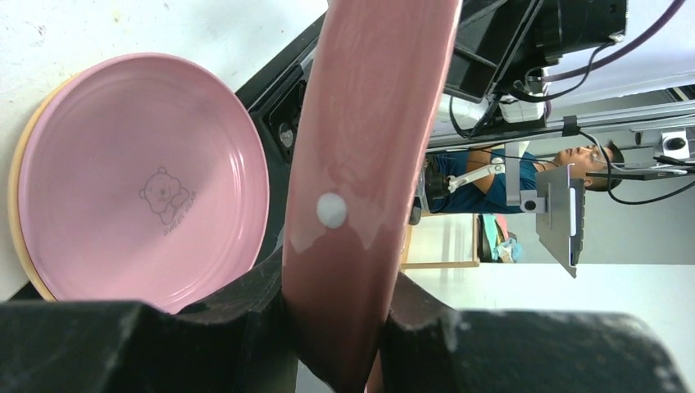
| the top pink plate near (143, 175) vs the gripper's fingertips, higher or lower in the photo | higher |
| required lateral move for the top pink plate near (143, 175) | left |
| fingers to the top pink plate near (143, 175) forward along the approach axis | 3.6 inches |
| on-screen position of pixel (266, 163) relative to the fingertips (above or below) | above |
